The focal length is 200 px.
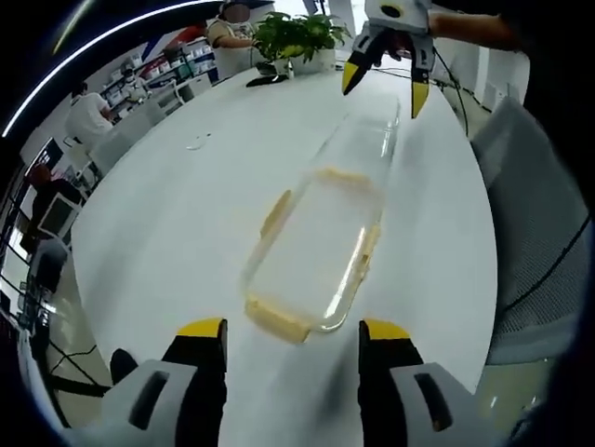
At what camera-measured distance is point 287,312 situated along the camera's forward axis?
0.170m

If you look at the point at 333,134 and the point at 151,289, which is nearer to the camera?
the point at 151,289

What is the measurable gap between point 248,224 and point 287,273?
8.0 centimetres

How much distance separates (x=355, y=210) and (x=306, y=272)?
0.298ft

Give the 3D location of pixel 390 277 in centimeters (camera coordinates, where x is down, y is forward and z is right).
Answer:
(4.6, 17.1, 9.3)

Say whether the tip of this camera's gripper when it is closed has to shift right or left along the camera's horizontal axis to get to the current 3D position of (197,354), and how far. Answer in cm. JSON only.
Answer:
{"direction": "left", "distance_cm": 4.1}

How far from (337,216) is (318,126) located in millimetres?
219

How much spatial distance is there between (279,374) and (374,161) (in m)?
0.289

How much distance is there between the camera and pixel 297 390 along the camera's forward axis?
0.129 m

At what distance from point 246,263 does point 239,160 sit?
0.193 metres

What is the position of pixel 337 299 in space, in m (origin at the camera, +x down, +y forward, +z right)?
(0.063, 0.170, 0.039)

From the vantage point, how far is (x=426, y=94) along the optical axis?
0.167 m

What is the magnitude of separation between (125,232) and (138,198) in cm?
8.9

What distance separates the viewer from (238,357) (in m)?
0.152

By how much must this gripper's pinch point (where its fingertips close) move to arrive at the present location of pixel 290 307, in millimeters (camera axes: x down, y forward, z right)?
(21, 48, -1)

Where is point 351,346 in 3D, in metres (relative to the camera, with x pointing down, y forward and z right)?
(0.101, 0.144, 0.050)

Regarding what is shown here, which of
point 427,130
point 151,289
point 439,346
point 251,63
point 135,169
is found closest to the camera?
point 439,346

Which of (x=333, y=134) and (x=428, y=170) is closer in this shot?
(x=428, y=170)

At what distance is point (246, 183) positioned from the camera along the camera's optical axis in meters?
0.275

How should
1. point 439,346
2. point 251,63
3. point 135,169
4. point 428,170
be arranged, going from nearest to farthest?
point 439,346 → point 428,170 → point 135,169 → point 251,63

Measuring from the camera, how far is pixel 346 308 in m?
0.163

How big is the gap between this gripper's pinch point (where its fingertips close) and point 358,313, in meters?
0.073

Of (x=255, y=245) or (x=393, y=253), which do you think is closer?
(x=393, y=253)

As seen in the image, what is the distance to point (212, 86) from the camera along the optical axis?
8.752ft

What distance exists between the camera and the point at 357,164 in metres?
0.262

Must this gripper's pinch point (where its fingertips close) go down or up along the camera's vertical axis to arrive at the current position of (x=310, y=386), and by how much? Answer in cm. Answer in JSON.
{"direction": "down", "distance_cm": 8.4}

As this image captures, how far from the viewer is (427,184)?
224 mm
